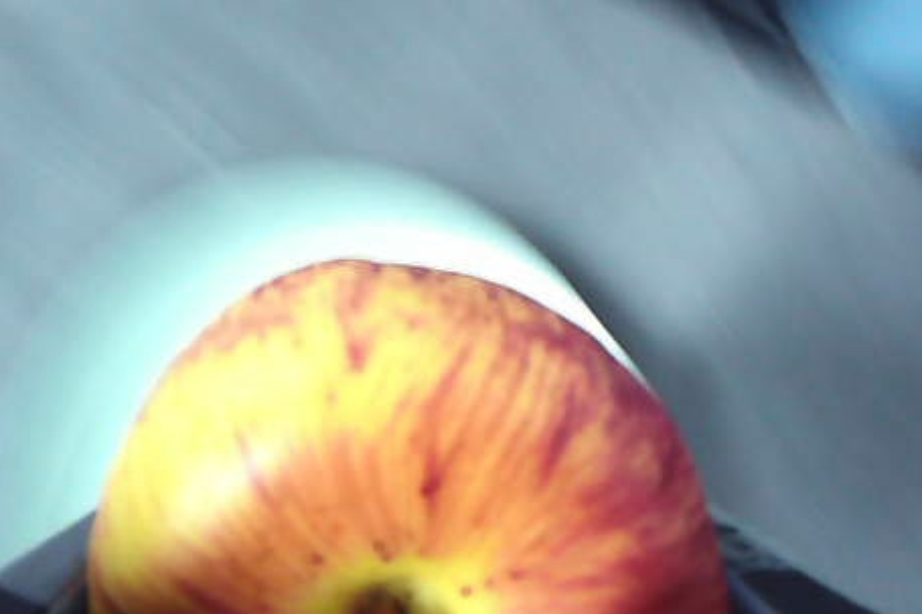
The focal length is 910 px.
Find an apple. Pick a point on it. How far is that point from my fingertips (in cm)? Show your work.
Where the fingertips would meet: pixel (402, 497), depth ≈ 13.4 cm
Apple: pixel (398, 507), depth ≈ 7.8 cm
Ahead = object depth - fingertip depth = 7.8 - 13.4 = -5.6 cm
Right of the fingertips ≈ 0.0 cm
Down from the fingertips ≈ -1.0 cm
Distance = sqrt(ahead^2 + right^2 + down^2) = sqrt((-5.6)^2 + 0.0^2 + (-1.0)^2) = 5.7 cm
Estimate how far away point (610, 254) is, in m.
0.269
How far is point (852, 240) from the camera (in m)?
0.252
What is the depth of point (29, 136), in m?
0.330
